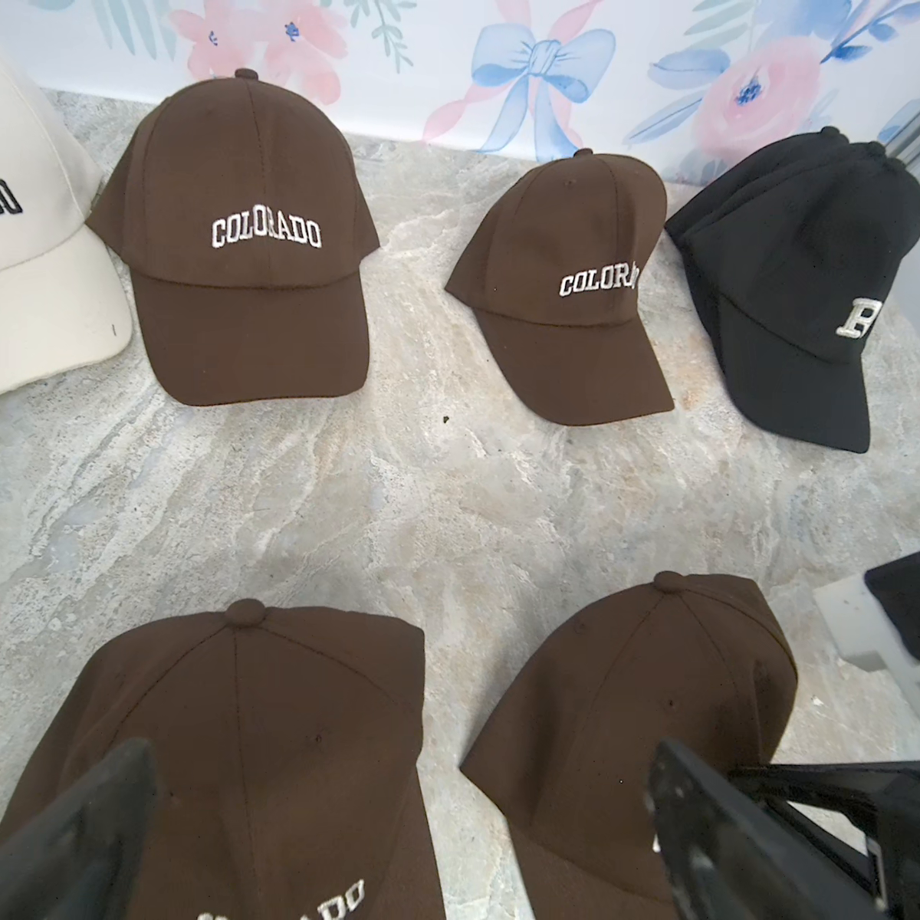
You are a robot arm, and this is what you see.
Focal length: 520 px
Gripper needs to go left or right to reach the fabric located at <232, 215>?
Confirmed: left.
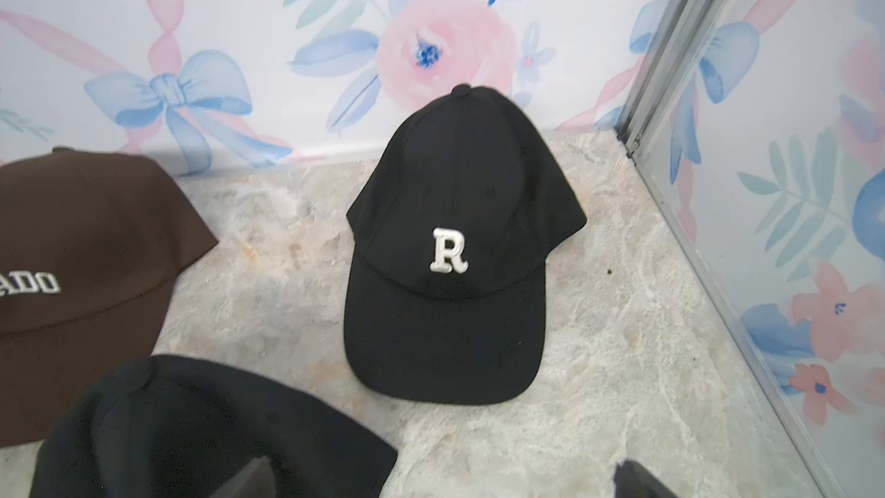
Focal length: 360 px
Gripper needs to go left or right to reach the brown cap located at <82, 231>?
Confirmed: left.
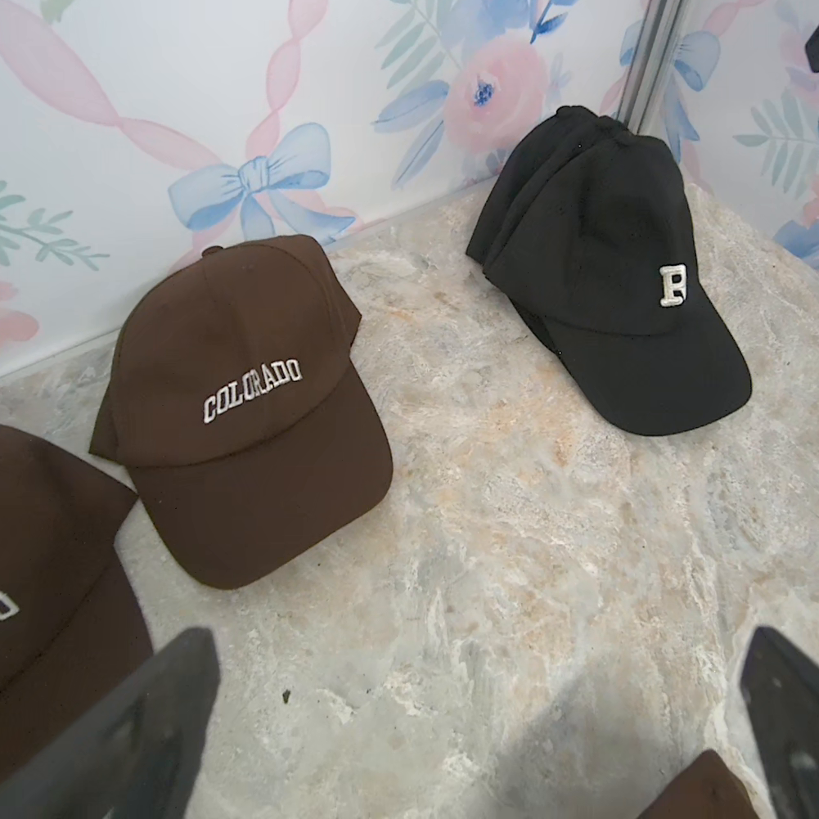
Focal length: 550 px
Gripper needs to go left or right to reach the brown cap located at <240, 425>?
Confirmed: left.
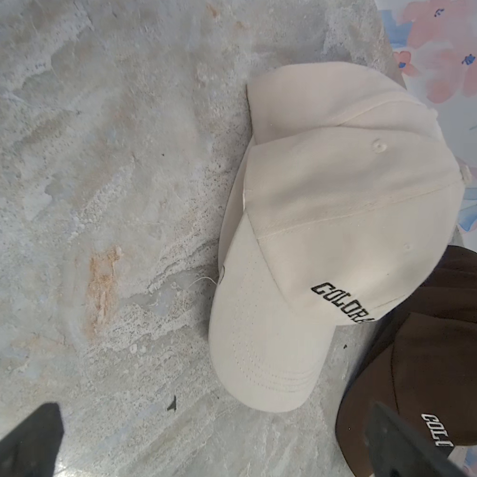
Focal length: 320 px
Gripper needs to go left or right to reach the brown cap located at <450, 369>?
Confirmed: right.
